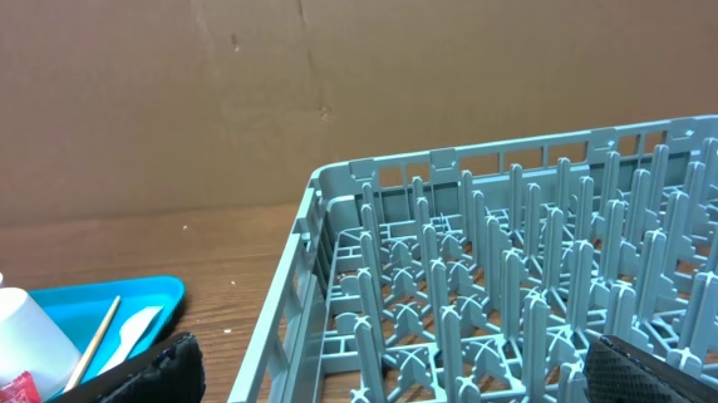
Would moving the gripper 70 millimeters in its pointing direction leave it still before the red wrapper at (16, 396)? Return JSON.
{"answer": true}
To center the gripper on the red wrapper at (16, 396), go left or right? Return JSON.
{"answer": "left"}
